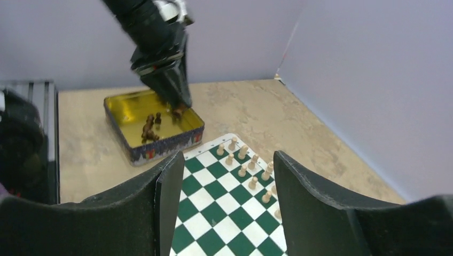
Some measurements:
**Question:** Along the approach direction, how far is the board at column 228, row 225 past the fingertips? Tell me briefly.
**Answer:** The board at column 228, row 225: 4.7 cm.

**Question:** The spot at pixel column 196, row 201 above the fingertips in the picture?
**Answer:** No.

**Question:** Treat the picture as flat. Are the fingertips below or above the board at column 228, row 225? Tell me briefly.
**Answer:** In the picture, the fingertips are above the board at column 228, row 225.

